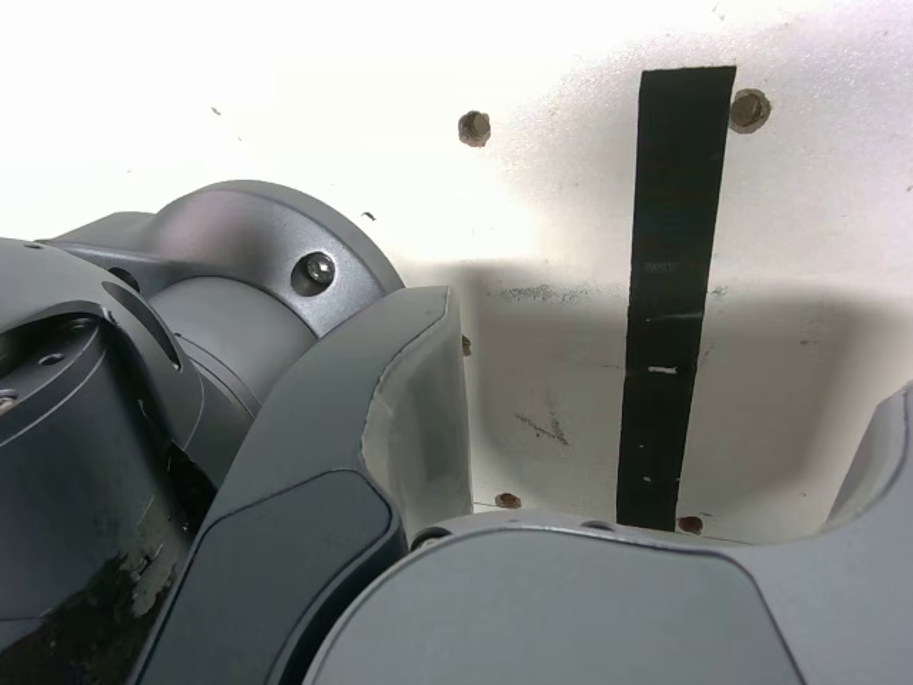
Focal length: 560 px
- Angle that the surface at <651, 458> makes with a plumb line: 90°
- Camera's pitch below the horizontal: 55°
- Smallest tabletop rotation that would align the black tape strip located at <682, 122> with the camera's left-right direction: 84°
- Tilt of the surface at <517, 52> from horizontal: 0°
